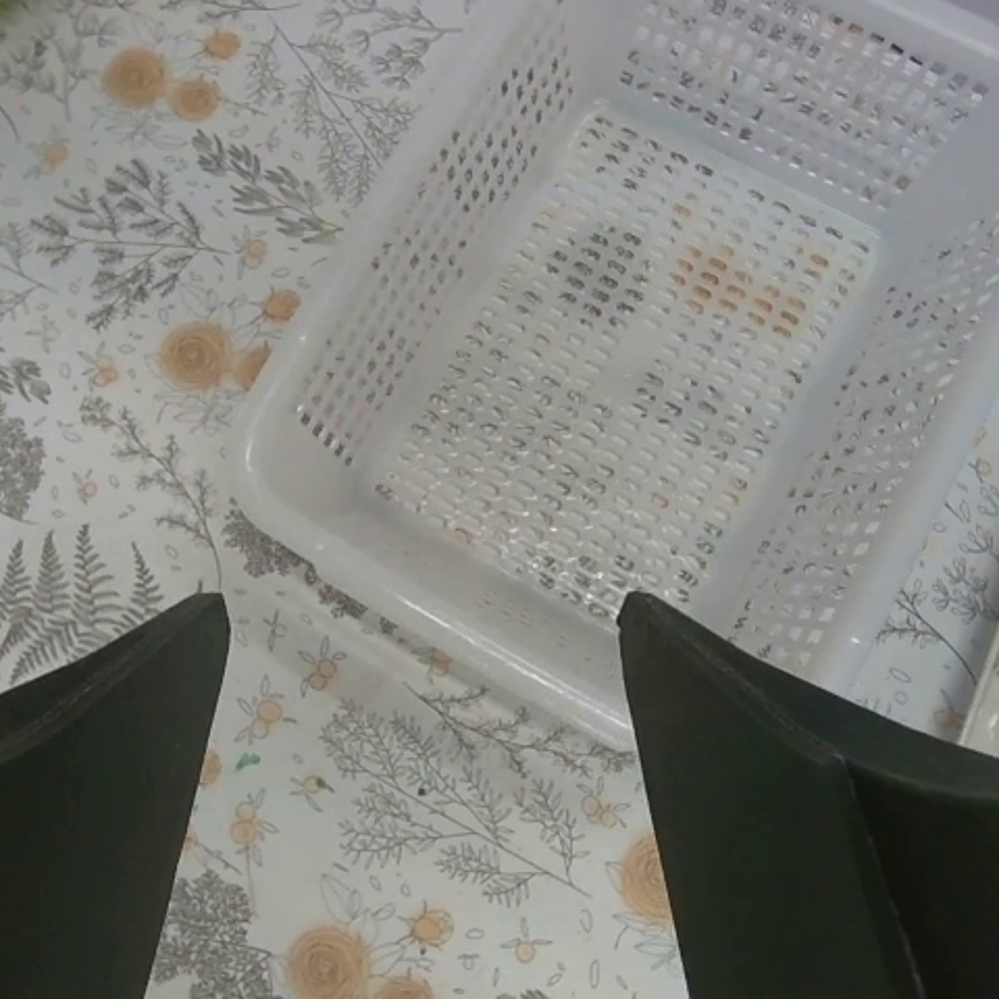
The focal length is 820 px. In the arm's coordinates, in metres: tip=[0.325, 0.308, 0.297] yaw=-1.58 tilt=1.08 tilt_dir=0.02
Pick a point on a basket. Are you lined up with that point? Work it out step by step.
Basket: pixel (669, 313)
Where the gripper would land if it went straight down: (448, 648)
Error right in the image ≈ 0.119 m
Error up in the image ≈ 0.186 m
Image right, in the arm's axes = (cos(yaw), sin(yaw)) = (cos(-1.58), sin(-1.58)) = (-0.009, -1.000)
Image up, in the arm's axes = (-sin(yaw), cos(yaw)) = (1.000, -0.009)
Move = error right * image right + error up * image up = 0.119 * (-0.009, -1.000) + 0.186 * (1.000, -0.009) = (0.185, -0.121) m
New position = tip + move = (0.325, 0.308) + (0.185, -0.121) = (0.510, 0.187) m
Distance to move = sqrt(0.185^2 + (-0.121)^2) = 0.221 m
Lined up (within 0.02 m)? 0.221 >= 0.02, so no
